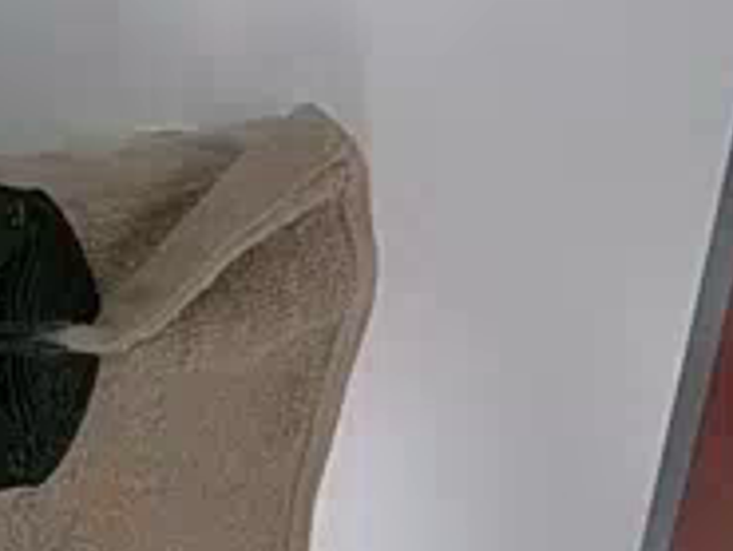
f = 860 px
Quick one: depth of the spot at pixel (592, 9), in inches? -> 13.2 in
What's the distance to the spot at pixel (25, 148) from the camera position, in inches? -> 8.9 in
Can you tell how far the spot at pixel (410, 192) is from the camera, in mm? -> 309 mm
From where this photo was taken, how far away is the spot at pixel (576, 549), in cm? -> 44.8 cm
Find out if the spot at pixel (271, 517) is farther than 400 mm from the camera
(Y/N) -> N
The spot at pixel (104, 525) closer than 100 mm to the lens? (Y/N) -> N
